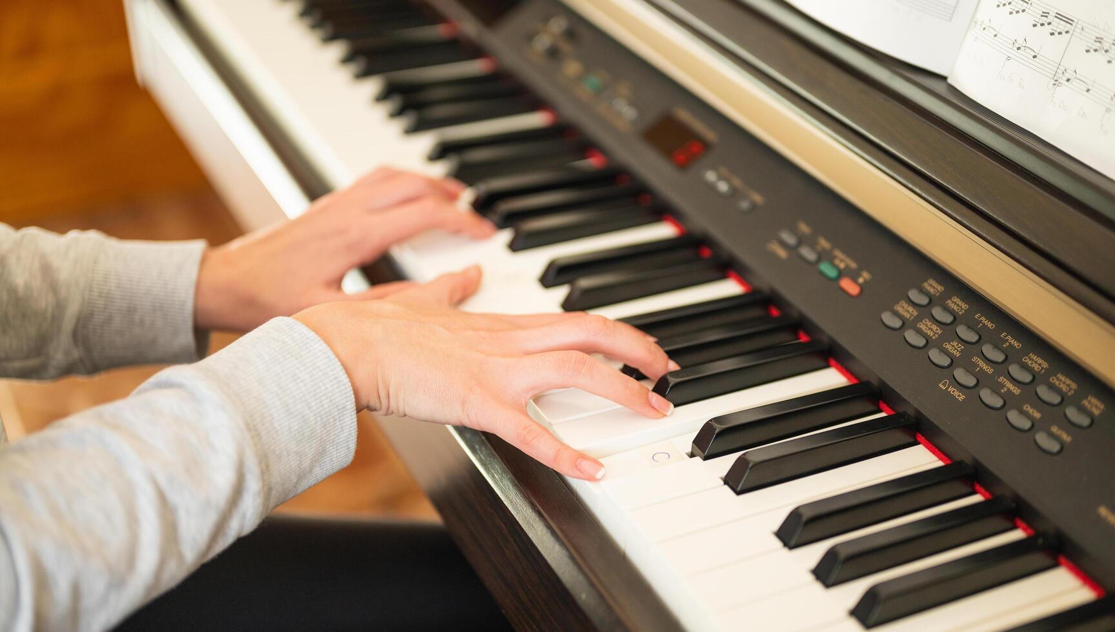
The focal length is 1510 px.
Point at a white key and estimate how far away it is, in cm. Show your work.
Pixel: (765, 540)
Edges: (664, 555), (981, 497)
Size in pixels = √((981 - 664)² + (555 - 497)²) = 322 px
Physical size ≈ 12.7 cm
Distance = focal length · physical size / size in pixels = 1510 · 12.7 / 322 = 59.6 cm
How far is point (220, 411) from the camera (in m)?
0.61
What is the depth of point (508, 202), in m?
0.81
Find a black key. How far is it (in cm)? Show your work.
Pixel: (821, 453)
Edges: (725, 480), (917, 426)
Size in pixels = √((917 - 725)² + (480 - 426)²) = 199 px
Physical size ≈ 8.4 cm
Distance = focal length · physical size / size in pixels = 1510 · 8.4 / 199 = 63.7 cm
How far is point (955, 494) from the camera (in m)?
0.62
